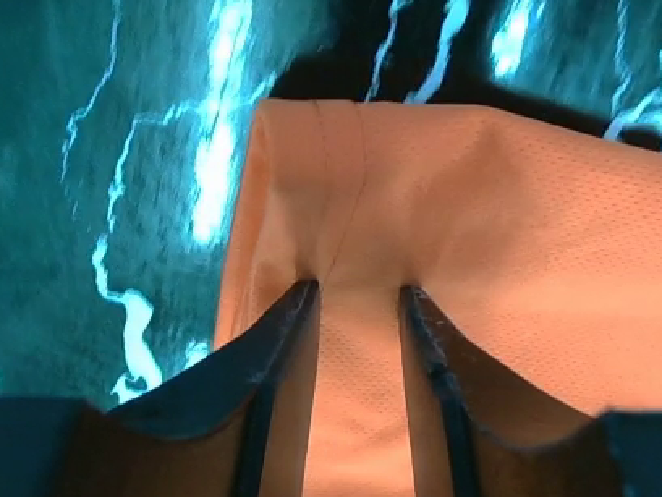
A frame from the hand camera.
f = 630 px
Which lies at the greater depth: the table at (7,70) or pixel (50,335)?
Pixel (50,335).

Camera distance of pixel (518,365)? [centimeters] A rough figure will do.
15 cm.

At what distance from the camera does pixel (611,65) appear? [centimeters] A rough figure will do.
12 cm.

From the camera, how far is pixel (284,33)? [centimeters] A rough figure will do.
12 cm.

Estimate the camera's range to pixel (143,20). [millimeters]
124 mm.

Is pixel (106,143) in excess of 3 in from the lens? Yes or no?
Yes.

